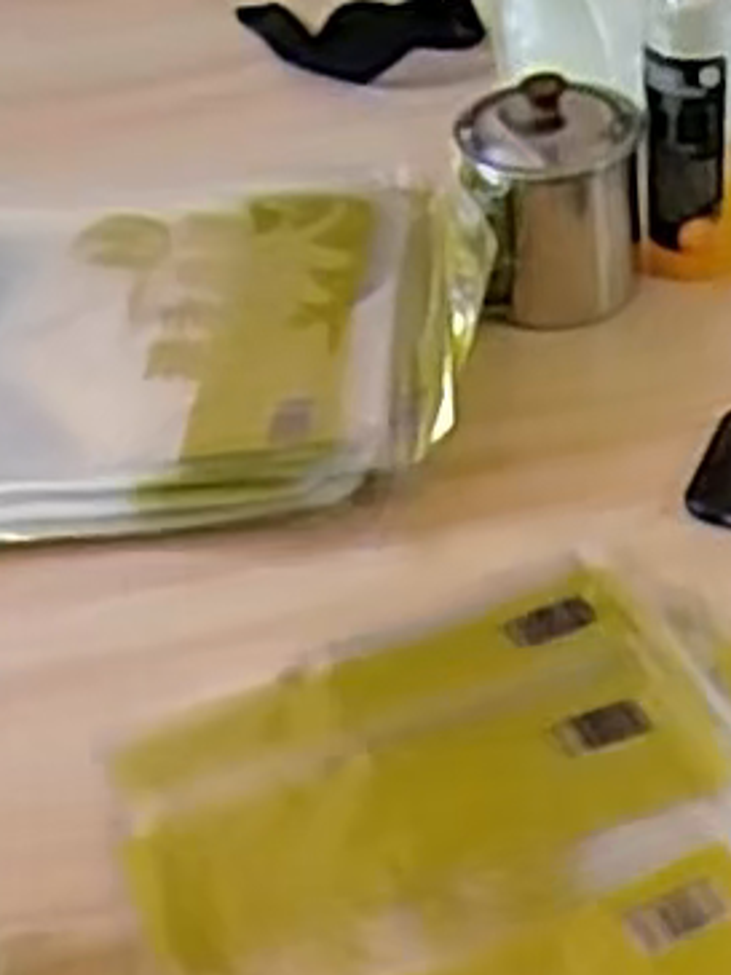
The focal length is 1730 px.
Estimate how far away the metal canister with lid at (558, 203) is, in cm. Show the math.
Edge pixels: (545, 73), (545, 330)
True size ≈ 12.8 cm
Size in the image = 330 - 73 = 257 px
Distance from the camera = focal length * true size / size in the image = 1730 * 12.8 / 257 = 86.2 cm
